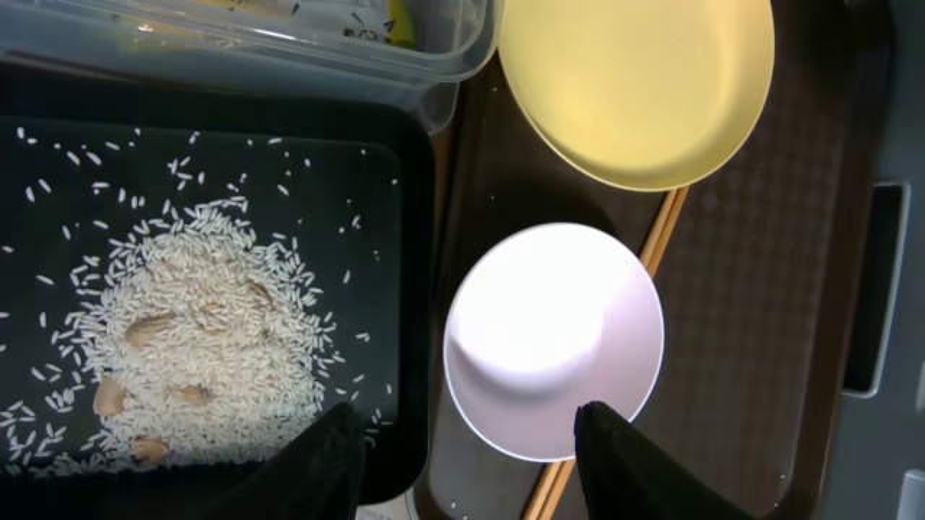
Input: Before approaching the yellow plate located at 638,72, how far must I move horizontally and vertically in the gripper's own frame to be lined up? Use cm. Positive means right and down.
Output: [10.6, -5.0]
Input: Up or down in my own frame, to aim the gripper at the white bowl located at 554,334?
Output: down
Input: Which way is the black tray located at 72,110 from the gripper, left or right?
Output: left
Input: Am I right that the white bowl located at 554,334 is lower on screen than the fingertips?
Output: no
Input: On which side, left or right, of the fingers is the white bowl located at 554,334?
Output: right
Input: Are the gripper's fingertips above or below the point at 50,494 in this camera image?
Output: above
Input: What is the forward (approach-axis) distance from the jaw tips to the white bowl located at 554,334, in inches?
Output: 6.4
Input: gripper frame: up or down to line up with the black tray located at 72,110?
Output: up
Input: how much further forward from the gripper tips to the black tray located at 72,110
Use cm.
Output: 14.1
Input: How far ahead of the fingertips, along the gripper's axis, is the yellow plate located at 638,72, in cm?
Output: 24.0
